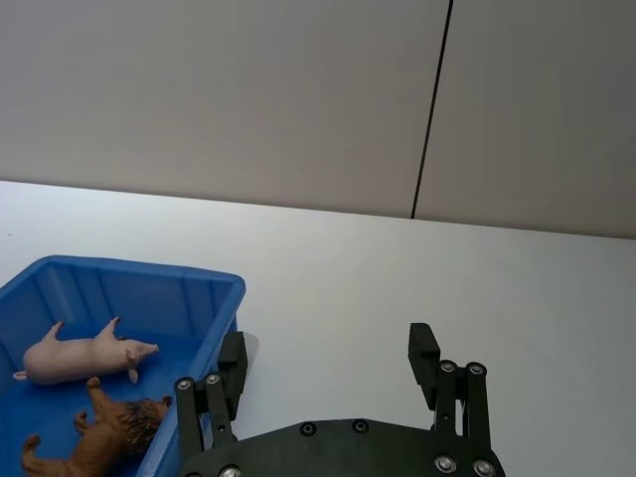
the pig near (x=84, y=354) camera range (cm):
29.4
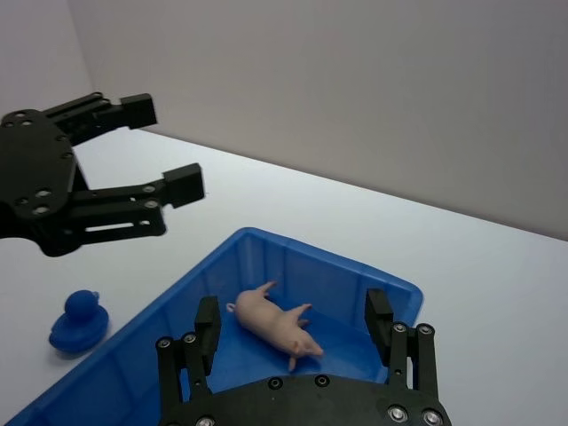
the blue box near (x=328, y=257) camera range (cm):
31.1
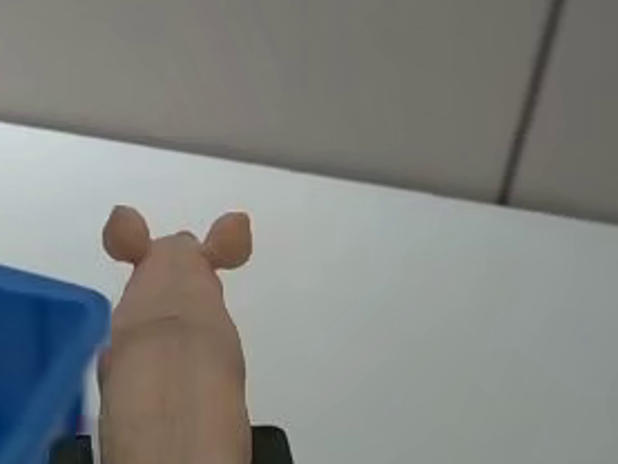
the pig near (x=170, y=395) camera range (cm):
14.6
